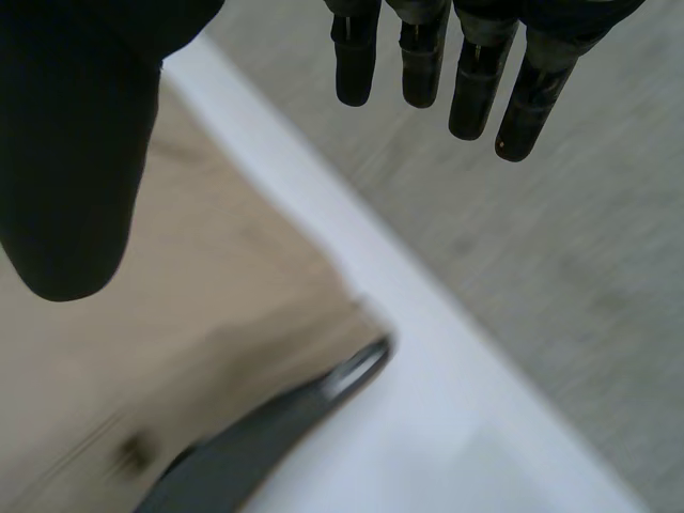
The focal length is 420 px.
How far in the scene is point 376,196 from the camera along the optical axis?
676 millimetres

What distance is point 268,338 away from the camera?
1.225ft

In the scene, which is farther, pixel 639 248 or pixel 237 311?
pixel 639 248

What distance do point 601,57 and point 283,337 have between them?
19.90 inches

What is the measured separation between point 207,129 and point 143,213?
10.26 inches

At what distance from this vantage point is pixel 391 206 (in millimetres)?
664

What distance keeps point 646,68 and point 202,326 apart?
568 mm

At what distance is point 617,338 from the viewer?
52.7 cm

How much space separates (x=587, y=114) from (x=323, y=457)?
506 millimetres

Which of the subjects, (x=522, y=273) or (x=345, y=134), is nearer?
(x=522, y=273)

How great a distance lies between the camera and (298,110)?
2.410 feet

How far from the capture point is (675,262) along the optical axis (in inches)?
19.37

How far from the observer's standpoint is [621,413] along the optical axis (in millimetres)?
531

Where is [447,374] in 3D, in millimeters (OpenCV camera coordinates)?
(142, 158, 546)

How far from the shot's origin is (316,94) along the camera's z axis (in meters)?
0.71

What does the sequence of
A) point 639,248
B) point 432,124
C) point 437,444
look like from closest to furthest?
point 437,444 < point 639,248 < point 432,124

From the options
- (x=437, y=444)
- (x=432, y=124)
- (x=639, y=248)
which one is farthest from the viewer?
(x=432, y=124)

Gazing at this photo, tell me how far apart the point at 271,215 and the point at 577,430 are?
0.50 metres

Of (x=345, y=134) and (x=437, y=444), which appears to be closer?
(x=437, y=444)

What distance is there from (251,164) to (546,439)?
56.8 centimetres

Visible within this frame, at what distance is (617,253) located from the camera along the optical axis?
52.0 centimetres

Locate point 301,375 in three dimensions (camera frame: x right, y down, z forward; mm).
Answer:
(-32, 107, 367)

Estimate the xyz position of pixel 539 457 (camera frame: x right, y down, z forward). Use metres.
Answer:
(0.262, 0.267, 0.543)
